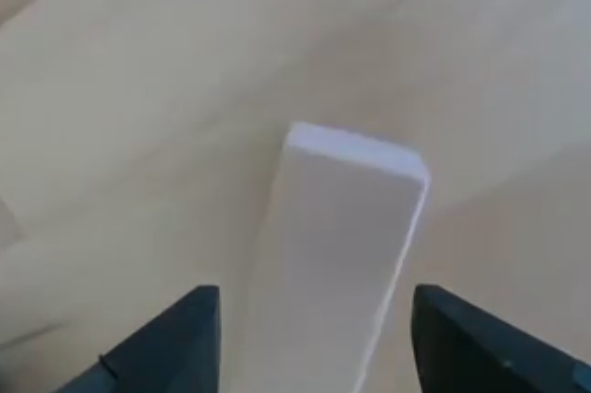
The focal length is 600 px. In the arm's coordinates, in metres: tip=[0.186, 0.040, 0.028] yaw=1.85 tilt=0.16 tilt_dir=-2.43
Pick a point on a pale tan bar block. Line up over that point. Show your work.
Pale tan bar block: pixel (332, 267)
Where the gripper would land: (306, 262)
Offset right in the picture ≈ 0.006 m
Offset up in the picture ≈ -0.001 m
Picture right, in the arm's axes = (cos(yaw), sin(yaw)) = (cos(1.85), sin(1.85)) = (-0.276, 0.961)
Picture up, in the arm's axes = (-sin(yaw), cos(yaw)) = (-0.961, -0.276)
Move = offset right × picture right + offset up × picture up = 0.006 × (-0.276, 0.961) + (-0.001) × (-0.961, -0.276) = (-0.001, 0.006) m
New position = tip + move = (0.186, 0.040) + (-0.001, 0.006) = (0.185, 0.046) m
Distance to move = √((-0.001)² + 0.006²) = 0.006 m
Lined up to begin with (within 0.02 m)? 0.006 < 0.02, so yes
